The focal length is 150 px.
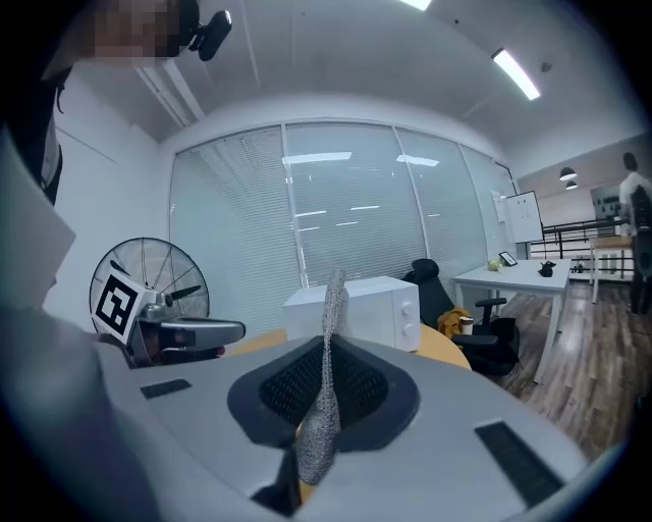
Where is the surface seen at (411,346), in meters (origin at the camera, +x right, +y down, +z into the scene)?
(0.294, 0.299, 0.461)

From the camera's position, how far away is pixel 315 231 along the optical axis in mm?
1111

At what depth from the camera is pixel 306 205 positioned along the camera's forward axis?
1.105m

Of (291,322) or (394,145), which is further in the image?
(394,145)

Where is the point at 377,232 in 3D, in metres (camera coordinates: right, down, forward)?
(0.400, -0.220, 1.179)

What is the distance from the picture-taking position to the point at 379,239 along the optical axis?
1180 mm

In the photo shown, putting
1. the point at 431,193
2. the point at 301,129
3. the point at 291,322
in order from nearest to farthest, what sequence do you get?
the point at 291,322 → the point at 301,129 → the point at 431,193

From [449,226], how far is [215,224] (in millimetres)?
2091

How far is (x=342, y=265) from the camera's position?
1.133m

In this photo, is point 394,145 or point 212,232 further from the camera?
point 394,145

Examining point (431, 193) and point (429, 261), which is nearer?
point (429, 261)

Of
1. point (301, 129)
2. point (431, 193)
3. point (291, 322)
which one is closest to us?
point (291, 322)

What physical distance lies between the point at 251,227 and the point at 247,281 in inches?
15.37

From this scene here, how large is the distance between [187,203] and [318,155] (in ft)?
3.735

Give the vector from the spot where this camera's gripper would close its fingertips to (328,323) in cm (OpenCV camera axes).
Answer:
(0.8, -0.8, -0.1)

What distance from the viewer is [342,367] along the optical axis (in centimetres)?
8.4

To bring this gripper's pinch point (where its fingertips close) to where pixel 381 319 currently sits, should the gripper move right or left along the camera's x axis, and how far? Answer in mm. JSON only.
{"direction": "right", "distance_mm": 182}

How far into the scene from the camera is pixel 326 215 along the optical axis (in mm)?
1126

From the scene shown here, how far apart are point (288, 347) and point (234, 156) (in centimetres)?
150.3

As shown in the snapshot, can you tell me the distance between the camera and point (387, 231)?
1.192 m

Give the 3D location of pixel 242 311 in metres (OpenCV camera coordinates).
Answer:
(-0.608, 0.368, 1.008)

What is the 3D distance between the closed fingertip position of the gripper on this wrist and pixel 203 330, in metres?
0.141

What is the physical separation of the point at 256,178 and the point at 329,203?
604 mm

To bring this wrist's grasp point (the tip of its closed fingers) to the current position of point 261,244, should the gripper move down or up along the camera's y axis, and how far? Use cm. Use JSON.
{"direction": "up", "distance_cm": 17.1}

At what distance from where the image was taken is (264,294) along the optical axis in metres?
1.041

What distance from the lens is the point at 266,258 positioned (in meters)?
1.054

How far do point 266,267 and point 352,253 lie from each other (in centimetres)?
64.1
